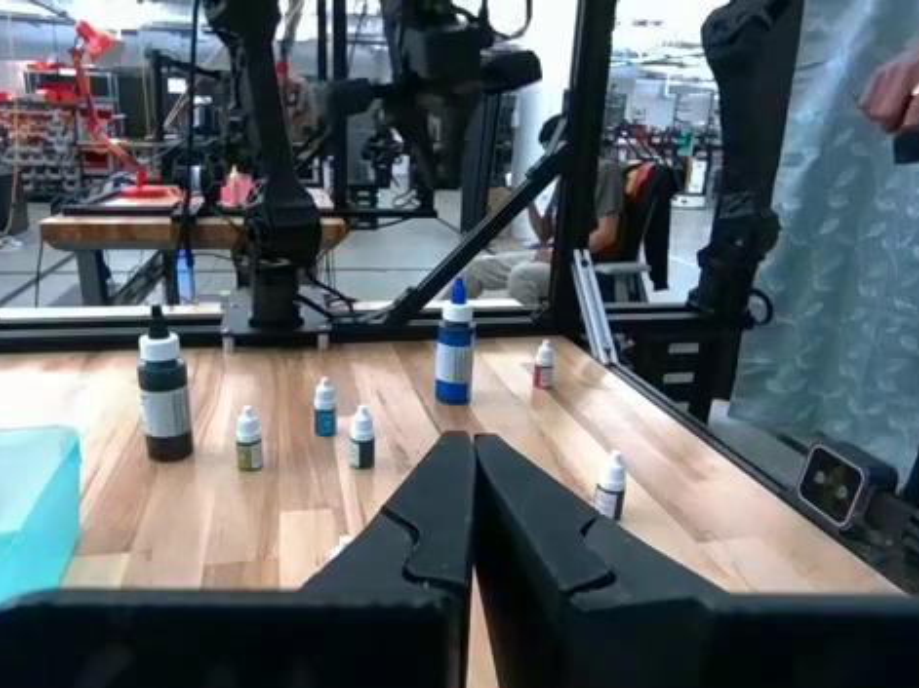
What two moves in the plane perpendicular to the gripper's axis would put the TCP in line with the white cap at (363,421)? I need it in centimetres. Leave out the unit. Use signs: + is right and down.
[-5.7, 16.0]

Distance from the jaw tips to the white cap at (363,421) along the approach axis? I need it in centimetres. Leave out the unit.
34.9

